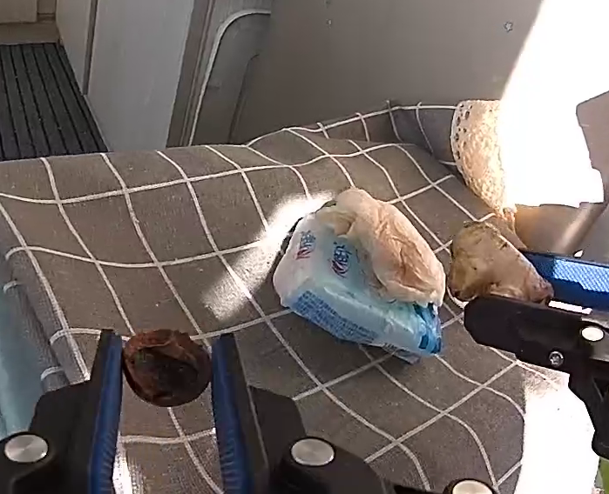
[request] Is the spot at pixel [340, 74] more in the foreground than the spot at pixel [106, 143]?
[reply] Yes.
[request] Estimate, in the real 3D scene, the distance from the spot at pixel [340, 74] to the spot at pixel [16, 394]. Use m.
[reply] 0.395 metres.
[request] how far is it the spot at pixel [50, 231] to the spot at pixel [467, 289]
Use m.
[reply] 0.161 metres.
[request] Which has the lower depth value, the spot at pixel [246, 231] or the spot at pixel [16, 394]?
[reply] The spot at pixel [16, 394].
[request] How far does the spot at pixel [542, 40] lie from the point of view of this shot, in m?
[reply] 0.304 metres.
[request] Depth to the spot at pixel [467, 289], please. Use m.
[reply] 0.186 metres.
